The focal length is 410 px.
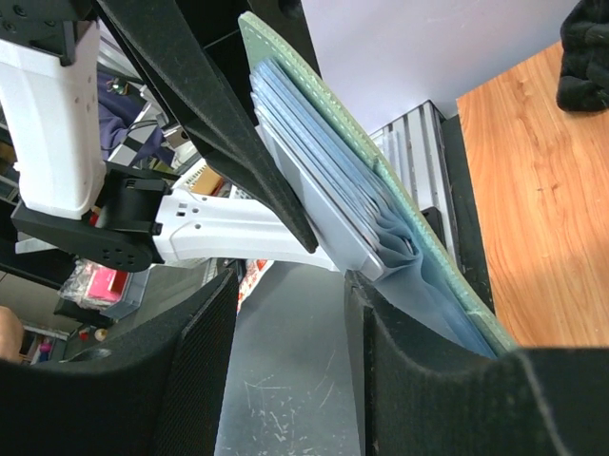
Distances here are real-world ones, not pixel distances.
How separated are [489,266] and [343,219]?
0.393m

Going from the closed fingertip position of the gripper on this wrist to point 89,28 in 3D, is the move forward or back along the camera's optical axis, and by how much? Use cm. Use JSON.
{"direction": "forward", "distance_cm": 10.5}

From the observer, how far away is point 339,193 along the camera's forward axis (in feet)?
0.348

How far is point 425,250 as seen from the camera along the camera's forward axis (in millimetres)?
104

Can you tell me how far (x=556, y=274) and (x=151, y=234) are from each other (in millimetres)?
394

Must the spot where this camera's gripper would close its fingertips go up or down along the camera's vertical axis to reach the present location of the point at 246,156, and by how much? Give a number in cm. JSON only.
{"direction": "up", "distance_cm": 4.4}

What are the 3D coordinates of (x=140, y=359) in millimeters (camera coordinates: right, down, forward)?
(-28, 22, 69)

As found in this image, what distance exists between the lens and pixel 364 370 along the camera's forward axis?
104 mm

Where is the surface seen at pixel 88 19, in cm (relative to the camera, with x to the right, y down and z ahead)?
(-11.9, -11.5, 22.3)

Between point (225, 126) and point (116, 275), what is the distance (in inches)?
138.73

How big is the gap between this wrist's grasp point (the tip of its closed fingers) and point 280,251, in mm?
259

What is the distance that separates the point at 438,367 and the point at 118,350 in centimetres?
5.7

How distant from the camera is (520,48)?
1.838ft

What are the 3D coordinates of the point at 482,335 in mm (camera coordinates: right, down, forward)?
(46, 28, 105)

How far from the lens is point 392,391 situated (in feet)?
0.239

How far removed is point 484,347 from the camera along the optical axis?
0.106m

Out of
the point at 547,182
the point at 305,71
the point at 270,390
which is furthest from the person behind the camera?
the point at 270,390

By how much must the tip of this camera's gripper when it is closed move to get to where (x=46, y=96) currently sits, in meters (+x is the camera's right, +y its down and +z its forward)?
(-0.165, -0.105, 0.118)

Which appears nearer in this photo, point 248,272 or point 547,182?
point 547,182

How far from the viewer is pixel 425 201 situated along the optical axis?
55.8 centimetres

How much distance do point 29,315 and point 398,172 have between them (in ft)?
13.972

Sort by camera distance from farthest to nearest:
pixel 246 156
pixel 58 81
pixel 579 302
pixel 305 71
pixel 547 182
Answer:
1. pixel 547 182
2. pixel 579 302
3. pixel 58 81
4. pixel 246 156
5. pixel 305 71

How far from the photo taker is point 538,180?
45.4cm

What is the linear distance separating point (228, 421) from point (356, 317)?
602 millimetres

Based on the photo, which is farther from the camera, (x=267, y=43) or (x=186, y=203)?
(x=186, y=203)

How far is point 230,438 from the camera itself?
0.619m

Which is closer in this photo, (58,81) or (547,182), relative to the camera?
(58,81)
